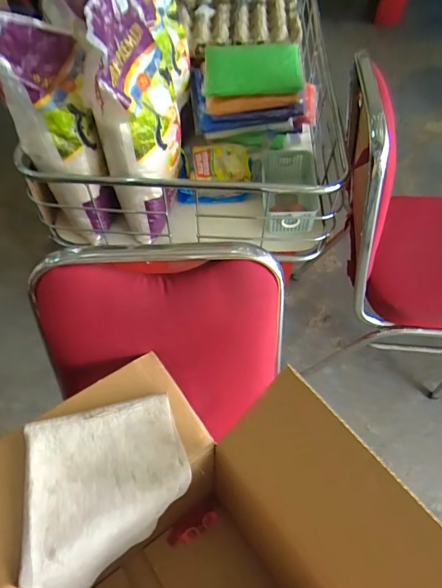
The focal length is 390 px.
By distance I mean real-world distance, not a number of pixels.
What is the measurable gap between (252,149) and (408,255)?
1.588 feet

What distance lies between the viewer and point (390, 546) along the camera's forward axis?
36.2 cm

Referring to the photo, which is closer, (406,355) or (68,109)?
(68,109)

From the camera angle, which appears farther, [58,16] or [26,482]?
[58,16]

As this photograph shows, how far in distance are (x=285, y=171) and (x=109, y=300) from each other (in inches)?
24.56

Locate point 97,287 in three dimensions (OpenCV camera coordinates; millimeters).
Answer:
(-145, -7, 461)

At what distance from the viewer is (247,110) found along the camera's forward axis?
90.8 cm

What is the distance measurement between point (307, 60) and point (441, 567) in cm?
133.4

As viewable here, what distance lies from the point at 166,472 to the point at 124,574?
28.7 centimetres

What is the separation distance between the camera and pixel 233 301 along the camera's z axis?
1.580 ft

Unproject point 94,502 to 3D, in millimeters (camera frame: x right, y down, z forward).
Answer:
(-135, 222, 417)

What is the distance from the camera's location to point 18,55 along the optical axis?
0.596m

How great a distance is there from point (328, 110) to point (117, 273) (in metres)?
0.730

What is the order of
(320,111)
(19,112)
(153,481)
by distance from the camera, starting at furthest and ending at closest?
1. (320,111)
2. (19,112)
3. (153,481)

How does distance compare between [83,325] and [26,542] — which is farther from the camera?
[83,325]

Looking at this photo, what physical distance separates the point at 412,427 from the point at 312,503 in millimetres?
965

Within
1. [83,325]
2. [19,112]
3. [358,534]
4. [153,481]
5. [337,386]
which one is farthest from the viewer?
[337,386]

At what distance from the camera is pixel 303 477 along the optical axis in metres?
0.405

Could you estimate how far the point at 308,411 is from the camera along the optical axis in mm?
407

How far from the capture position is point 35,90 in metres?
0.589

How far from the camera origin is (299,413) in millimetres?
410

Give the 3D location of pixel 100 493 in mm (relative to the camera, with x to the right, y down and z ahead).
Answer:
(-129, 215, 422)

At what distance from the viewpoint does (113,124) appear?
24.35 inches
